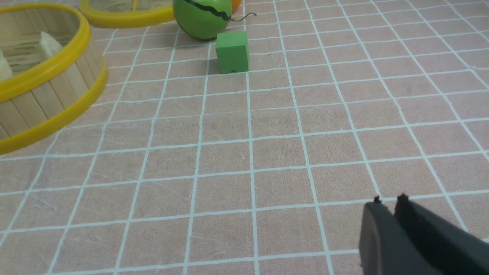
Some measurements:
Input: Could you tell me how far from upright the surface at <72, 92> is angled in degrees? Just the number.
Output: 1
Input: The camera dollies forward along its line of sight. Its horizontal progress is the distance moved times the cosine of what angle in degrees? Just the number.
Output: 43
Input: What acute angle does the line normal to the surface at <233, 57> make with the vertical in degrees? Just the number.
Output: 90
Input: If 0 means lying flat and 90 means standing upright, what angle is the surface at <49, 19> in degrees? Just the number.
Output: 85
